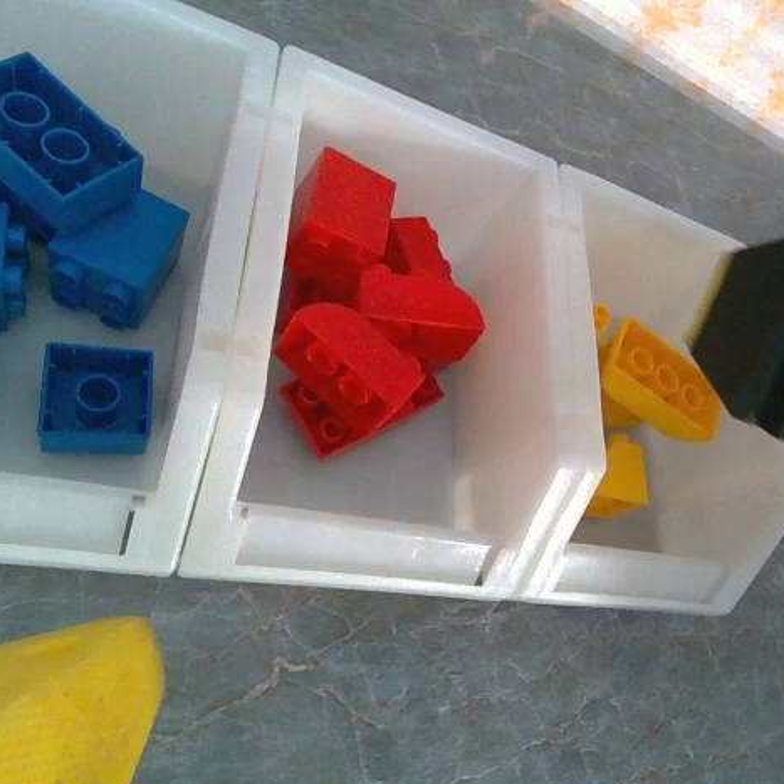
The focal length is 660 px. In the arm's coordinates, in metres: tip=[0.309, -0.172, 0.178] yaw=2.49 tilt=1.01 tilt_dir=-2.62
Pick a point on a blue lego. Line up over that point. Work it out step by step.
Blue lego: at (17, 121)
Where the gripper would land: (226, 691)
Offset right in the picture ≈ -0.101 m
Offset up in the picture ≈ 0.163 m
Picture right, in the arm's axes = (cos(yaw), sin(yaw)) = (cos(2.49), sin(2.49)) = (-0.795, 0.606)
Picture up, in the arm's axes = (-sin(yaw), cos(yaw)) = (-0.606, -0.795)
Move = offset right × picture right + offset up × picture up = -0.101 × (-0.795, 0.606) + 0.163 × (-0.606, -0.795) = (-0.018, -0.191) m
Target = tip + move = (0.309, -0.172) + (-0.018, -0.191) = (0.291, -0.363) m
Length of the move = √((-0.018)² + (-0.191)²) = 0.192 m
Already lined up (within 0.02 m)? 0.192 ≥ 0.02, so no
